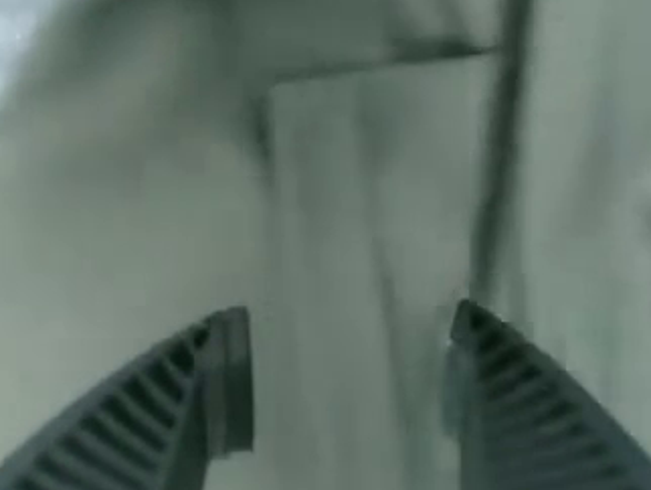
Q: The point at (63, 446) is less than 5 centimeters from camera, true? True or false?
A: False
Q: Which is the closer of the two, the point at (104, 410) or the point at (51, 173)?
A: point at (104, 410)
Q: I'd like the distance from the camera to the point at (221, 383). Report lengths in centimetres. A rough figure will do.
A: 12
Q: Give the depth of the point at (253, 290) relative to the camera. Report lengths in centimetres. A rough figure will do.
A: 19
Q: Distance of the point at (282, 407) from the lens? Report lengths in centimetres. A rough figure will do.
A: 19
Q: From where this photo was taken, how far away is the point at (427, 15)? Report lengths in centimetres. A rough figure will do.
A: 16
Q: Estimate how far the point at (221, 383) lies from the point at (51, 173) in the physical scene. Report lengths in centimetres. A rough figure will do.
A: 9
